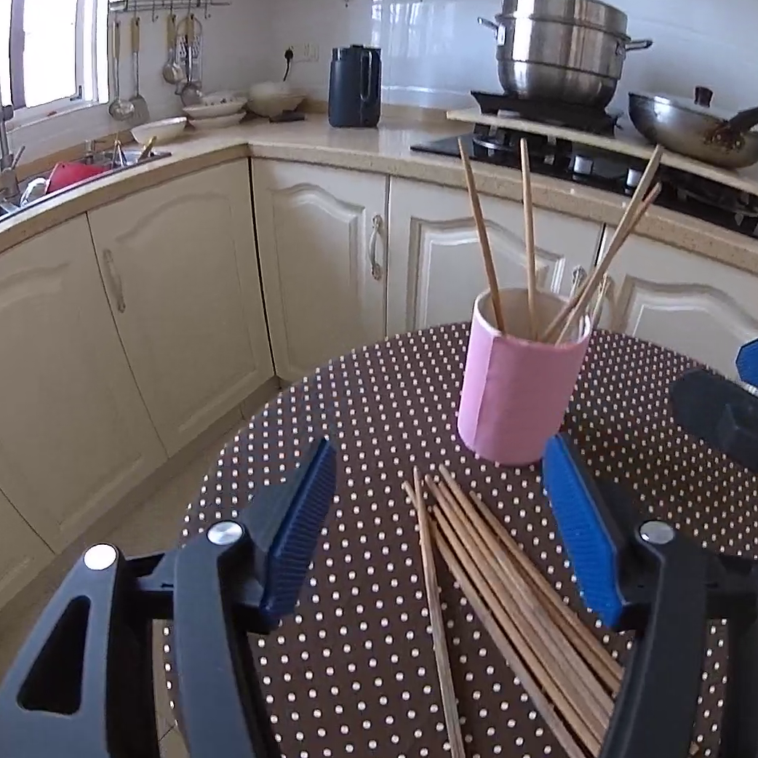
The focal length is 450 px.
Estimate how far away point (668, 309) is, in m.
0.676
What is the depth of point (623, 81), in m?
0.996
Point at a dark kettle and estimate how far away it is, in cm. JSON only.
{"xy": [355, 70], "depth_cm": 100.2}
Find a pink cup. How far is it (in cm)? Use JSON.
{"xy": [516, 382], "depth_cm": 27.9}
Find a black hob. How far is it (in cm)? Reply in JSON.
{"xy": [609, 172], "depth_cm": 76.0}
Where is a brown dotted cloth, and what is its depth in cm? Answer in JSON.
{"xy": [347, 671], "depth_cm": 18.6}
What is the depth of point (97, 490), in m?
0.789
